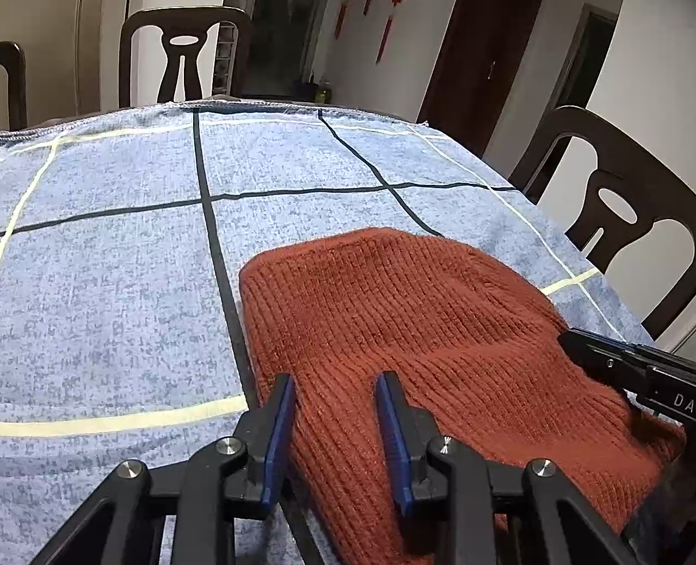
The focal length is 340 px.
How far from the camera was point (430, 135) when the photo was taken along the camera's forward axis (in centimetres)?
48.2

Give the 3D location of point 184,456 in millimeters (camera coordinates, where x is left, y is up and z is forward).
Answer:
(62, -67, 105)

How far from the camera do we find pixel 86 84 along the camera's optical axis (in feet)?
1.987

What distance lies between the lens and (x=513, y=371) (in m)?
0.135

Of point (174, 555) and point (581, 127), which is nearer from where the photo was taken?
point (174, 555)

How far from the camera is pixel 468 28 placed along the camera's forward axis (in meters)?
1.783

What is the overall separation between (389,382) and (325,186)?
0.203 m

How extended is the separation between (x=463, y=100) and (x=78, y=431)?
2.849 metres

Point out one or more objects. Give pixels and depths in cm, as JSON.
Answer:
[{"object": "red knit garment", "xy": [417, 334], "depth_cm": 14.8}, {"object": "bench", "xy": [79, 268], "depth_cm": 15.1}]

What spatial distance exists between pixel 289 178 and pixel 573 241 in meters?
0.488

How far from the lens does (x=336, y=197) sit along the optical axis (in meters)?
0.266

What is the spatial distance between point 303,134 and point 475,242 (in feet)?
0.725

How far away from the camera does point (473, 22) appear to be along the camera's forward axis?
69.51 inches

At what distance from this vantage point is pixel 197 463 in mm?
67

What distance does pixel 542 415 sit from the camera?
0.125 m

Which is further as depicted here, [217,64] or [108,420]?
[217,64]

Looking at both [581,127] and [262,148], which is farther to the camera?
[581,127]

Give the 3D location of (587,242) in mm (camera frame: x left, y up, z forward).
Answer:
(-410, 72, 462)
